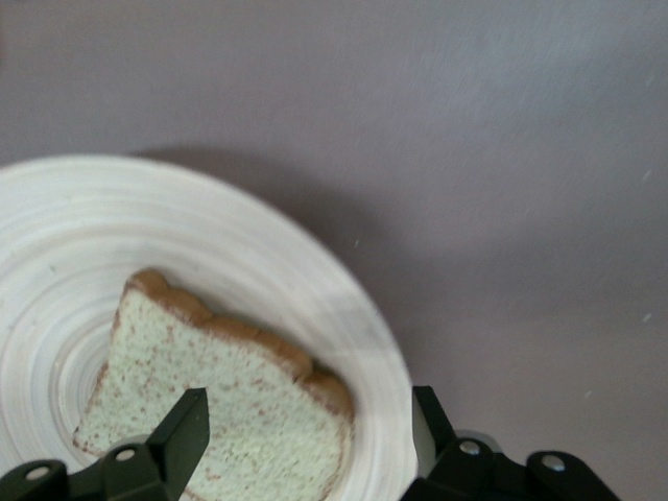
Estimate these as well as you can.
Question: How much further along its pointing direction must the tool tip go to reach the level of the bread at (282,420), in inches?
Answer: 1.4 inches

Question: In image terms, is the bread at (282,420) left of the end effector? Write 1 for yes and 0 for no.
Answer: 1

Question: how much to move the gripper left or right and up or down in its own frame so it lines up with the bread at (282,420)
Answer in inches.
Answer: left: 0.6 inches / down: 1.1 inches

